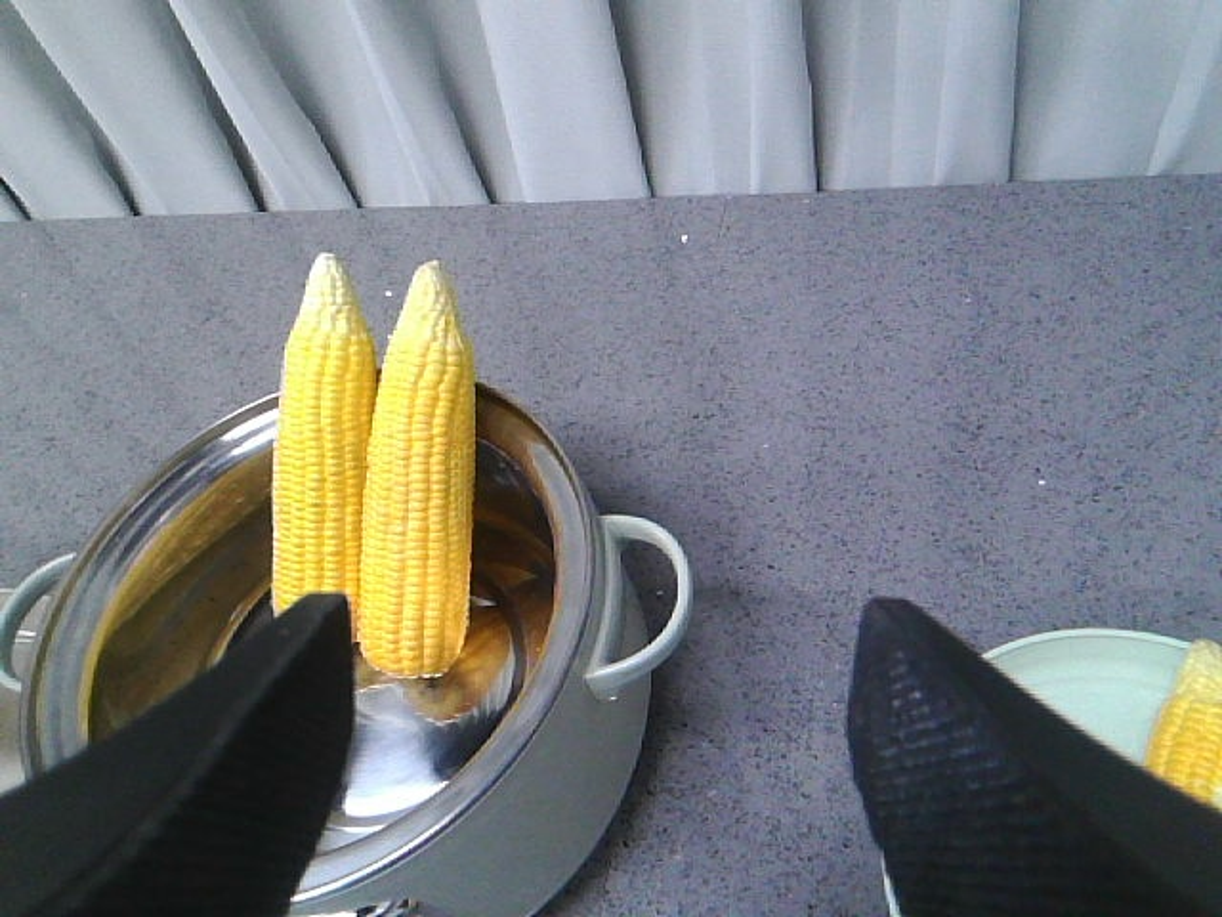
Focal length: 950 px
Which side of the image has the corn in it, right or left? left
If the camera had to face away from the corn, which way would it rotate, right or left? right
